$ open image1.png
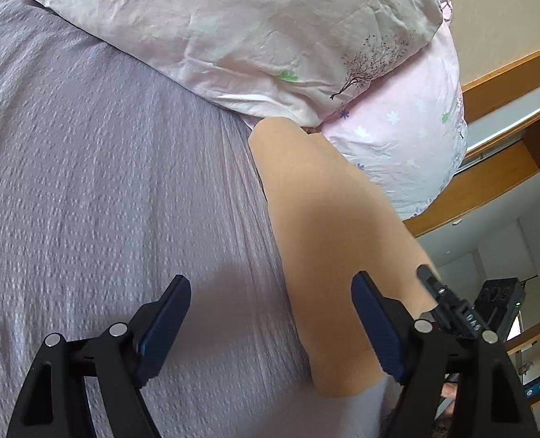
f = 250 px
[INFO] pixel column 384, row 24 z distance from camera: 188 mm
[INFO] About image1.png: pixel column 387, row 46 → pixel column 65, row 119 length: 316 mm
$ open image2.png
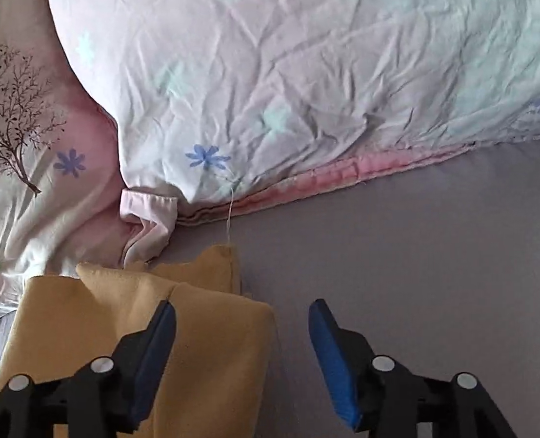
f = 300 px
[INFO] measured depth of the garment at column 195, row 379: 114 mm
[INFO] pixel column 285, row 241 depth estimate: 209 mm
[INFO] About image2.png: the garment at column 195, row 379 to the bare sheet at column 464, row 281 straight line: 155 mm
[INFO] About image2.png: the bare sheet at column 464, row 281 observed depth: 148 mm
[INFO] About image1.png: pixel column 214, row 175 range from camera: 193 mm
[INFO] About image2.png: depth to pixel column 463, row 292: 144 mm
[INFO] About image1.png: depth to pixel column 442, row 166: 443 mm
